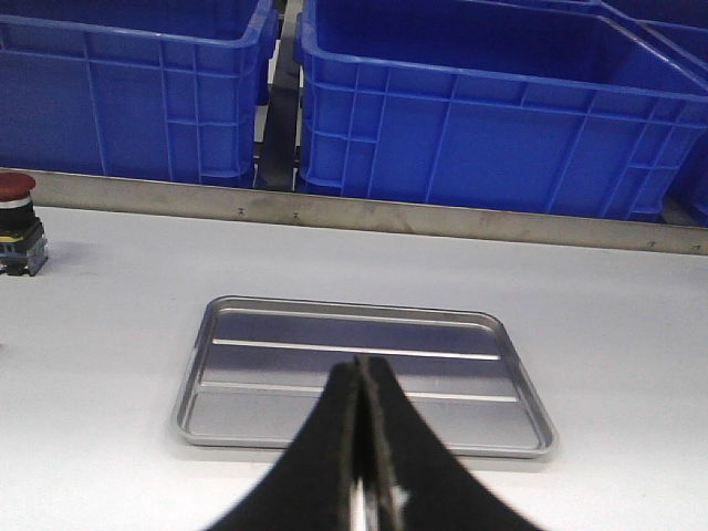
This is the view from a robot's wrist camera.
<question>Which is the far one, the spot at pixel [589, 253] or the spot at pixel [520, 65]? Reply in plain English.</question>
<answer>That would be the spot at pixel [520, 65].</answer>
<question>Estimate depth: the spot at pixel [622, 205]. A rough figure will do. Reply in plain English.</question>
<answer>About 24 in.</answer>
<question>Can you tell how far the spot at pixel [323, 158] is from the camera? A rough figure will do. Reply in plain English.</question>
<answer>Maybe 22 in.</answer>
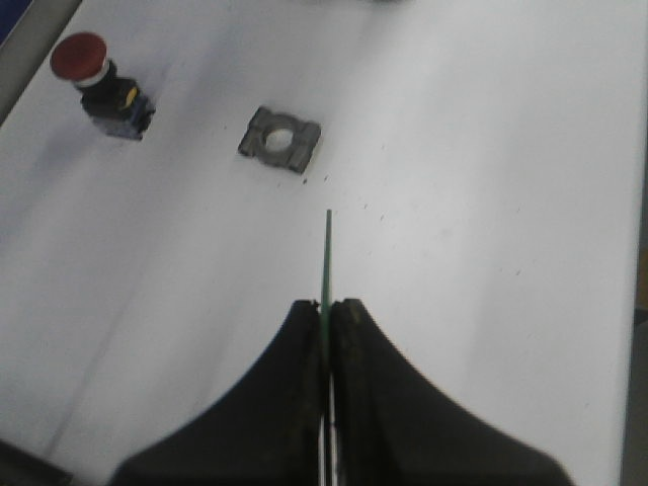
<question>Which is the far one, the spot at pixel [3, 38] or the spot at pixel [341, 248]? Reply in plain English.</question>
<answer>That would be the spot at pixel [3, 38].</answer>
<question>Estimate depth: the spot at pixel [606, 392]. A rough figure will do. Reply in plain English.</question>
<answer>About 11 in.</answer>
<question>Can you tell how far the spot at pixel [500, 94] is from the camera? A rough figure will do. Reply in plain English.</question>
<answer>Maybe 14 in.</answer>
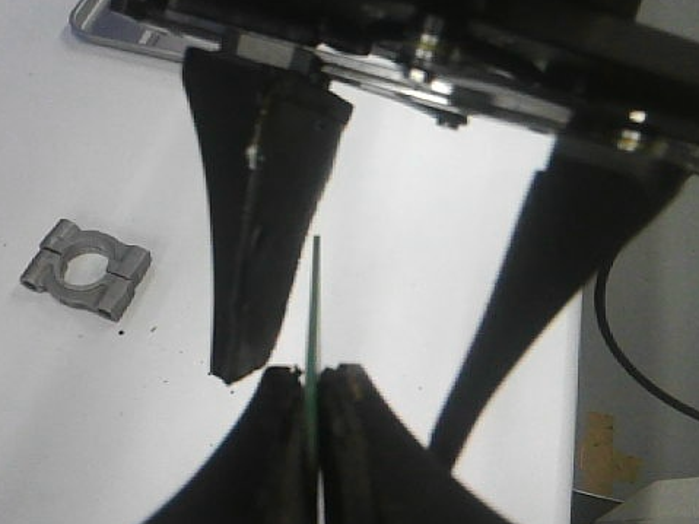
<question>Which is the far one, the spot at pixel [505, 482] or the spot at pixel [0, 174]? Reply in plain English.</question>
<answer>That would be the spot at pixel [0, 174].</answer>
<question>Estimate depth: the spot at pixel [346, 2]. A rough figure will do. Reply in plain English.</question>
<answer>About 6 in.</answer>
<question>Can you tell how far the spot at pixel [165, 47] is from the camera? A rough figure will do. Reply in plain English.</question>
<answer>Maybe 17 in.</answer>
